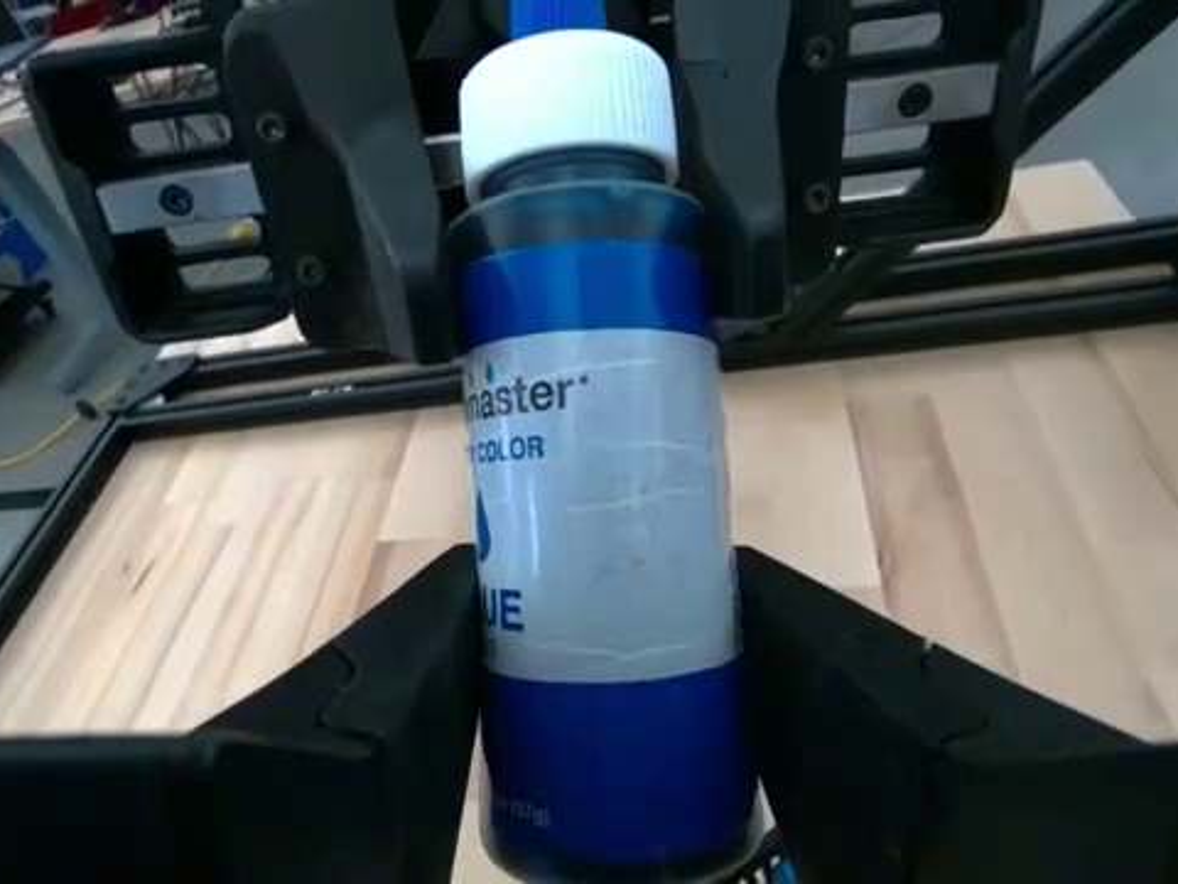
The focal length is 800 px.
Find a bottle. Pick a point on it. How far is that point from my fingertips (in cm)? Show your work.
Where the fingertips would meet: pixel (607, 588), depth ≈ 11.0 cm
Bottle: pixel (622, 782), depth ≈ 8.1 cm
Ahead = object depth - fingertip depth = 8.1 - 11.0 = -2.9 cm
Right of the fingertips ≈ -0.1 cm
Down from the fingertips ≈ 1.5 cm
Distance = √(ahead² + right² + down²) = √((-2.9)² + (-0.1)² + 1.5²) = 3.3 cm
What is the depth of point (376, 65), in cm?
11.8
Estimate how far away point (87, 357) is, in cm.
258.6
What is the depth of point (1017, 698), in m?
0.064
